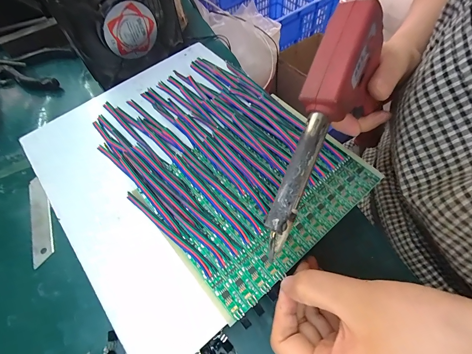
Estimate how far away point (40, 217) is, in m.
0.254
